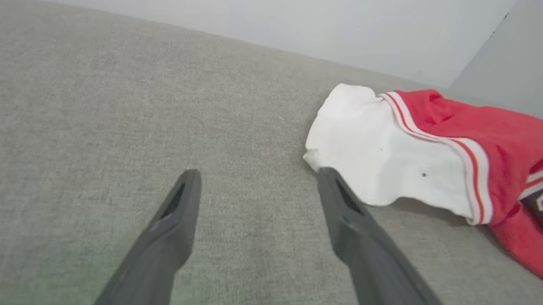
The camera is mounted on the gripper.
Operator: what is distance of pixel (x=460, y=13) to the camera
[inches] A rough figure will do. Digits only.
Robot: 23
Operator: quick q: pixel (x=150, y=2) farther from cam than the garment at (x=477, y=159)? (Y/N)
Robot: Y
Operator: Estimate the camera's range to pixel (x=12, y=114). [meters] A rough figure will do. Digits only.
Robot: 0.16
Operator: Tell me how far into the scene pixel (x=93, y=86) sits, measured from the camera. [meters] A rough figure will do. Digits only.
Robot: 0.19
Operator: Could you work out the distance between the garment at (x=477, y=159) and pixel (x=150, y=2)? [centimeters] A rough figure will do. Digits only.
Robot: 48
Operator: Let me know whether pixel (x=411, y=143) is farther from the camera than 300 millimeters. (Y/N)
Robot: N
